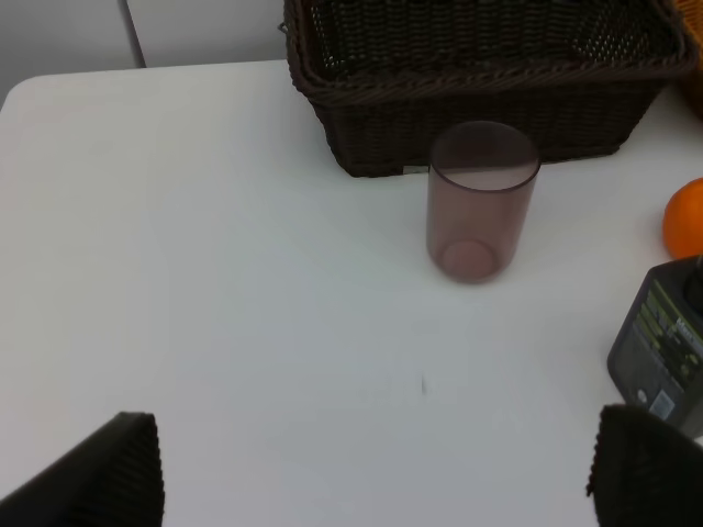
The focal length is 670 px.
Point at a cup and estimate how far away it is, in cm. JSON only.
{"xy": [482, 200], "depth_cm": 40.6}
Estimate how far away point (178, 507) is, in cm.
38.1
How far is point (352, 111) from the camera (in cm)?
48.6
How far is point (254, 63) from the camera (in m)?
0.676
